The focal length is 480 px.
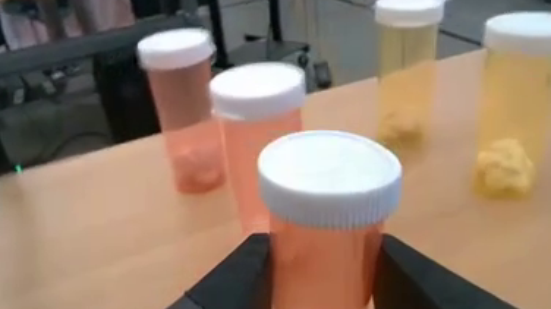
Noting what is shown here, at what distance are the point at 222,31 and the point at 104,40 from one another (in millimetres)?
831

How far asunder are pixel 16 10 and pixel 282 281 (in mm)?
3957

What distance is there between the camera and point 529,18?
15.9 cm

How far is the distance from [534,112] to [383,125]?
67mm

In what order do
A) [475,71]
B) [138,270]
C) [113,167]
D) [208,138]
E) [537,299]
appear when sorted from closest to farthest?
[537,299] < [138,270] < [208,138] < [113,167] < [475,71]

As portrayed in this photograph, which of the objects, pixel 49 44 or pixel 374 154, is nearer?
pixel 374 154

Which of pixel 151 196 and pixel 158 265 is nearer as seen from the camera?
pixel 158 265

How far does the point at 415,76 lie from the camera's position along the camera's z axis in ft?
0.652

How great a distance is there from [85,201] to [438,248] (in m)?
0.137

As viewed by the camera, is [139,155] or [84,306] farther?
[139,155]

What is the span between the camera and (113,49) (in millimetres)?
2205

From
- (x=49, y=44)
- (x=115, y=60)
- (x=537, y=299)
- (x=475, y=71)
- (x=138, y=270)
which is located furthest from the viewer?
(x=49, y=44)

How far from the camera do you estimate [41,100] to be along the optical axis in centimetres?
254.1

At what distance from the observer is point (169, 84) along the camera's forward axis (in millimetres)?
176

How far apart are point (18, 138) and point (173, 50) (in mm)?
2798

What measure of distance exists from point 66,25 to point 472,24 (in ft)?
9.561

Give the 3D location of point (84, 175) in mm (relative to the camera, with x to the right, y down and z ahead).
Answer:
(-86, 9, 213)

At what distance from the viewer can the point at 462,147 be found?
0.207 metres

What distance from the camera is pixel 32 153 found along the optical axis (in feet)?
7.969

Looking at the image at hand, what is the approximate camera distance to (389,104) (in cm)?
20.7

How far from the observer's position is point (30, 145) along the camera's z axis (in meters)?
2.500

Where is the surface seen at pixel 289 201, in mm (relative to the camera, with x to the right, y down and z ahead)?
(2, 8, 84)

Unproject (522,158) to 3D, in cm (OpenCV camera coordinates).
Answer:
(8.8, 0.2, 16.8)
